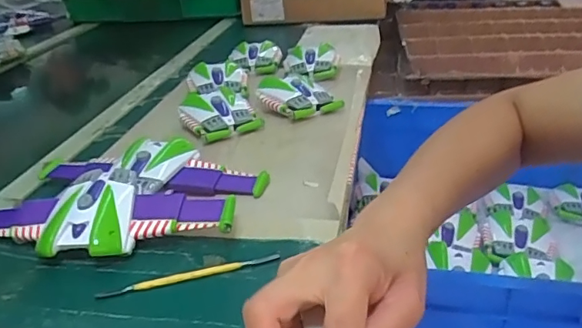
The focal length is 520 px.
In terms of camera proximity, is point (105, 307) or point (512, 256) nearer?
point (105, 307)

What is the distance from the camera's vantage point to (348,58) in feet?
3.397

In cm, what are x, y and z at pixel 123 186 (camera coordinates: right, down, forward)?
(-17.9, 2.4, 55.0)

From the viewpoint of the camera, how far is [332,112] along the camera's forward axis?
77.7 cm

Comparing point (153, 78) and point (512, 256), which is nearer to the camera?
point (512, 256)

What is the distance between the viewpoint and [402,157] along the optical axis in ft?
3.206

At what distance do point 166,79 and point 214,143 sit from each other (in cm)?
33.6

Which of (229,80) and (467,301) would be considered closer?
(467,301)

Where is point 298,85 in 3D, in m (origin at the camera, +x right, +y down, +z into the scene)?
(0.011, -0.121, 0.792)

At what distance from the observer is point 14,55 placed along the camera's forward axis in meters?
1.186

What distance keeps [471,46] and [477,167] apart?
927 mm

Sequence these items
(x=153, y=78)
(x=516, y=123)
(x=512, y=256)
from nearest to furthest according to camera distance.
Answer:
(x=516, y=123) < (x=512, y=256) < (x=153, y=78)

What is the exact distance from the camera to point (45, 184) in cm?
64.8

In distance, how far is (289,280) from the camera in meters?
0.242

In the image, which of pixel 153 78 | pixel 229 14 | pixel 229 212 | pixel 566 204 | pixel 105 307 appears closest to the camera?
pixel 105 307

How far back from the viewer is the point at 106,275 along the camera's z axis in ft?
1.611

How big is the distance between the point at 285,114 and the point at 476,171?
0.438 meters

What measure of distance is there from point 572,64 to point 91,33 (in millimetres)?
1240

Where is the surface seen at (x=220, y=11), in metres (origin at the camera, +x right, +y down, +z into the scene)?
(-0.196, -0.423, 1.436)

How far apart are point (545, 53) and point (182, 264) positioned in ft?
3.162

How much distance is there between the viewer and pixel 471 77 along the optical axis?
3.695 ft

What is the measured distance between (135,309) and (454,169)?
29.4 cm

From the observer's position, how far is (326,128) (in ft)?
2.417
